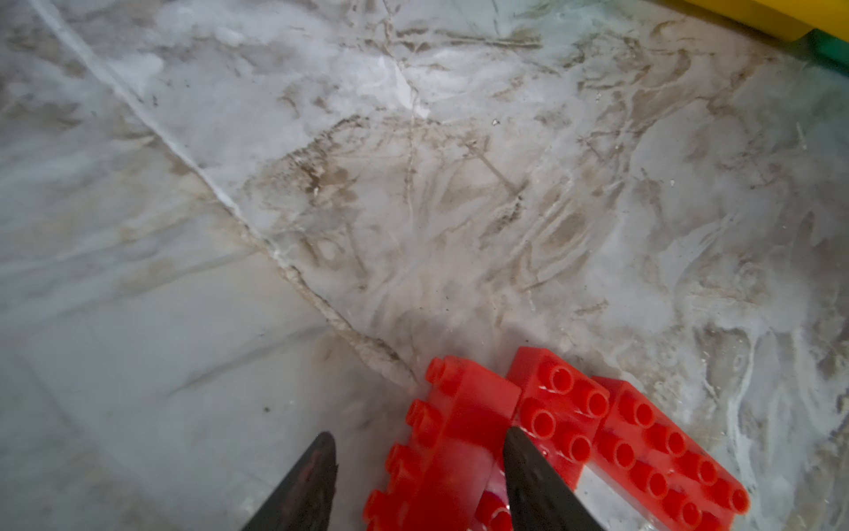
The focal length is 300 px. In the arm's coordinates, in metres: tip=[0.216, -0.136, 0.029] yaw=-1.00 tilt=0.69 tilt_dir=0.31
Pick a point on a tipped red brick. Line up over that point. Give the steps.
Tipped red brick: pixel (455, 426)
Spot straight below the gripper: (419, 444)
Error right in the image ≈ 0.010 m
Error up in the image ≈ 0.007 m
Image right, in the arm's axes = (cos(yaw), sin(yaw)) = (cos(-1.00), sin(-1.00)) = (0.540, -0.841)
Image up, in the arm's axes = (-sin(yaw), cos(yaw)) = (0.841, 0.540)
Move = error right × image right + error up × image up = 0.010 × (0.540, -0.841) + 0.007 × (0.841, 0.540) = (0.011, -0.005) m
New position = tip + move = (0.216, -0.136) + (0.011, -0.005) = (0.227, -0.141) m
Distance to move = √(0.011² + (-0.005)²) = 0.012 m
Lined up already (within 0.02 m)? 0.012 < 0.02, so yes
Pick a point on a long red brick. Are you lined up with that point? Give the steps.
Long red brick: pixel (667, 455)
Spot straight below the gripper: (419, 444)
Error right in the image ≈ 0.098 m
Error up in the image ≈ -0.011 m
Image right, in the arm's axes = (cos(yaw), sin(yaw)) = (cos(-1.00), sin(-1.00)) = (0.540, -0.841)
Image up, in the arm's axes = (-sin(yaw), cos(yaw)) = (0.841, 0.540)
Move = error right × image right + error up × image up = 0.098 × (0.540, -0.841) + (-0.011) × (0.841, 0.540) = (0.044, -0.088) m
New position = tip + move = (0.216, -0.136) + (0.044, -0.088) = (0.260, -0.224) m
Distance to move = √(0.044² + (-0.088)²) = 0.098 m
Lined up (within 0.02 m)? 0.098 ≥ 0.02, so no
